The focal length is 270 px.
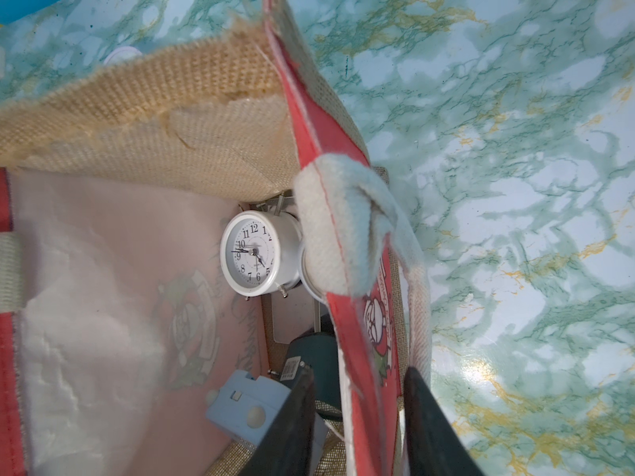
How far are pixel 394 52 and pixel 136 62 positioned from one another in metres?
0.29

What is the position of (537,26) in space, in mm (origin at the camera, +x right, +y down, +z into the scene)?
(228, -204, 245)

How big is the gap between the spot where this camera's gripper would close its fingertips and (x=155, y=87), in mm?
120

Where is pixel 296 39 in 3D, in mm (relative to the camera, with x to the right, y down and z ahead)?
(-6, -54, 78)

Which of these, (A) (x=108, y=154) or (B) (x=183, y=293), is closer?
(A) (x=108, y=154)

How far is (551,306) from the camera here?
247 mm

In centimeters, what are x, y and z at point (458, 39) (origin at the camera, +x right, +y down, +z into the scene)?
(15.4, -20.2, 26.9)

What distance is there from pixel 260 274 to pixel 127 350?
0.12 m

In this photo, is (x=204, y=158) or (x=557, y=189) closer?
(x=204, y=158)

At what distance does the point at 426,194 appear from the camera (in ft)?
0.93

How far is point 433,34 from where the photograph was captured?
27.7 centimetres

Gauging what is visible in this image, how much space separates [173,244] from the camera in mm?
248

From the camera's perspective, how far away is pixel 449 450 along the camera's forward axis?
0.195 feet

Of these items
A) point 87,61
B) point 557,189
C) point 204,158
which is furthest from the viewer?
point 87,61

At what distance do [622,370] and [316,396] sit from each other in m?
0.30

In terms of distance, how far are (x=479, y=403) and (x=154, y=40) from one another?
580 millimetres

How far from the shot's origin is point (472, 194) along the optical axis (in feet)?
0.88

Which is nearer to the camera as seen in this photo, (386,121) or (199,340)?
(199,340)

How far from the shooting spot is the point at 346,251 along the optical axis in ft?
0.24

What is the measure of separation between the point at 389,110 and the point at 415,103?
0.03m

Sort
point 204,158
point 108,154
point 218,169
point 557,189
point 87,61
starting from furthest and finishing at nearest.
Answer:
point 87,61
point 557,189
point 218,169
point 204,158
point 108,154

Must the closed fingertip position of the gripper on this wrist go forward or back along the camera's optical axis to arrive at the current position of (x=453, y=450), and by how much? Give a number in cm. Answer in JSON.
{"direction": "back", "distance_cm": 3.6}

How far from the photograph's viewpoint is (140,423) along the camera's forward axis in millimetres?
212

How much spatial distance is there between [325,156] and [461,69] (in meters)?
0.29

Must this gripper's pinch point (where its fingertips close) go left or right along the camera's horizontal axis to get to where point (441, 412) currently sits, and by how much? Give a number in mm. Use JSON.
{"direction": "right", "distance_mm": 22}

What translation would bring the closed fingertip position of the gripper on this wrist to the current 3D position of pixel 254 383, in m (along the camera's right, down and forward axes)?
(-0.064, 0.066, 0.141)

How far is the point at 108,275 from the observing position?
196 mm
